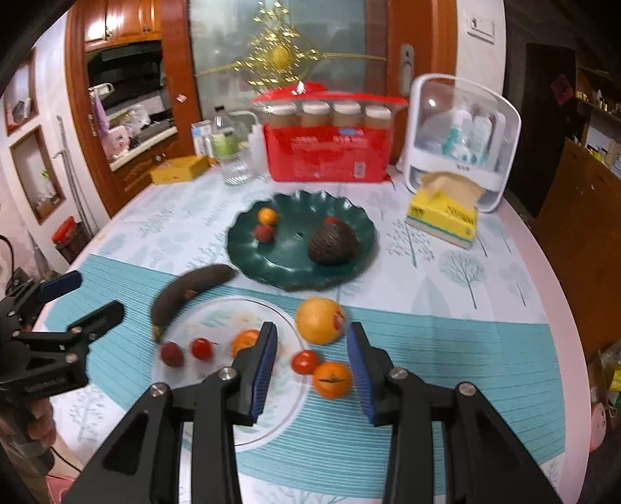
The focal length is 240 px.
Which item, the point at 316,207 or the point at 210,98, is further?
the point at 210,98

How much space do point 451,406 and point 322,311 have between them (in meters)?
0.19

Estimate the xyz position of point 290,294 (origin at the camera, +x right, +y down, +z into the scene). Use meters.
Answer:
(-0.029, 0.037, 0.318)

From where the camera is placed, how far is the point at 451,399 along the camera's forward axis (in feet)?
0.21

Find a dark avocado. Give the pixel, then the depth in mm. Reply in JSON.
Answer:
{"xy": [333, 240], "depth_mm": 313}

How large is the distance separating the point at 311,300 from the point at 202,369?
15.5 cm

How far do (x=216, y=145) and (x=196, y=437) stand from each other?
2.356 ft

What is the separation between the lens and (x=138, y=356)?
0.24 m

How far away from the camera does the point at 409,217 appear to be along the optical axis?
16.10 inches

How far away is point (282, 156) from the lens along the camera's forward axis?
0.49 m

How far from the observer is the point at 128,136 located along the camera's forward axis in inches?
41.15

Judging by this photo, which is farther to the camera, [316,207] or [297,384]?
[316,207]

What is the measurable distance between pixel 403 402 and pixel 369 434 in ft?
0.59

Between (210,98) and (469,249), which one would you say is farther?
(210,98)

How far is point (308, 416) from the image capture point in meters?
0.21

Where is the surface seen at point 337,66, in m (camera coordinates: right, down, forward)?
(0.073, -0.561, 0.487)

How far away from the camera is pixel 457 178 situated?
338 mm

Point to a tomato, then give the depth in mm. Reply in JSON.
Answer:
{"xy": [305, 361], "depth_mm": 229}

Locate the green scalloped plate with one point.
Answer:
(349, 216)

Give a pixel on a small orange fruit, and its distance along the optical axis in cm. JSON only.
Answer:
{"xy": [268, 215], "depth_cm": 40.1}

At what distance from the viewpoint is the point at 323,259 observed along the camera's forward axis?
0.32 m
